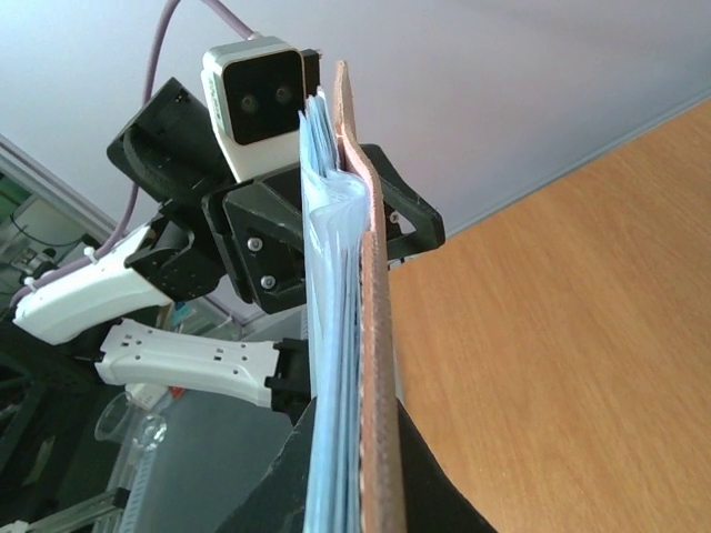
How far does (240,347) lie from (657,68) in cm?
67.9

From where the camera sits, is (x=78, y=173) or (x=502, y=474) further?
(x=78, y=173)

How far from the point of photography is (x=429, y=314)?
0.624 m

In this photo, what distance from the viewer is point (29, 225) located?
2.559 feet

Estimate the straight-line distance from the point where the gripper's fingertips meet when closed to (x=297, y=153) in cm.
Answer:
17.2

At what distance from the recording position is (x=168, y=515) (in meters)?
0.671

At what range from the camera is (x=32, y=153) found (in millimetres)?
639

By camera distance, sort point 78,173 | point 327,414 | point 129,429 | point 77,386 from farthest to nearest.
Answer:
point 129,429
point 78,173
point 77,386
point 327,414

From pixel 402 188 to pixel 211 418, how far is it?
2.260 ft

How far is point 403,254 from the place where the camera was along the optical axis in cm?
22.0

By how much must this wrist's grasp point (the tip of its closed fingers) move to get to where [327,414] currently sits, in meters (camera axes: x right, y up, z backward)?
(-0.005, 0.010, 0.026)

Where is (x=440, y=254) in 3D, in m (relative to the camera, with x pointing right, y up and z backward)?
(0.139, 0.013, -0.689)

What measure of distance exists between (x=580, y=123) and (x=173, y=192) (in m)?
0.615

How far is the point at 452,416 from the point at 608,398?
164 millimetres

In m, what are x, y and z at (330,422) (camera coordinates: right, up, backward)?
(-0.003, -0.025, -0.068)

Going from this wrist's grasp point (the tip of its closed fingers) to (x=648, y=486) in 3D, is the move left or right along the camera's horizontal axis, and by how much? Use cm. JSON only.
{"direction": "right", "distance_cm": 24.7}

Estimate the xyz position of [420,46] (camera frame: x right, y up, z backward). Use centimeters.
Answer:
(9.0, 28.7, -57.3)

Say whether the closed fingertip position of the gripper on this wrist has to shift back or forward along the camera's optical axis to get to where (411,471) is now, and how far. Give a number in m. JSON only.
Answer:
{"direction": "back", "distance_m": 0.034}

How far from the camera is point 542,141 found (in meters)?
0.671

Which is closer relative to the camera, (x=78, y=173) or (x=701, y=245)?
(x=701, y=245)

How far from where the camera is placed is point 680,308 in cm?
43.3

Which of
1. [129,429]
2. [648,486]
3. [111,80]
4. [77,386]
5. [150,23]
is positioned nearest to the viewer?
[648,486]

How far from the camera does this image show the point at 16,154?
2.062 feet

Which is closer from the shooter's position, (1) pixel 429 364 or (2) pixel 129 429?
(1) pixel 429 364

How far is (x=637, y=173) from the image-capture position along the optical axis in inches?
22.18

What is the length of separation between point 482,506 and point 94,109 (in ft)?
2.256

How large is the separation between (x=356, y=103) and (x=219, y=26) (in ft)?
0.658
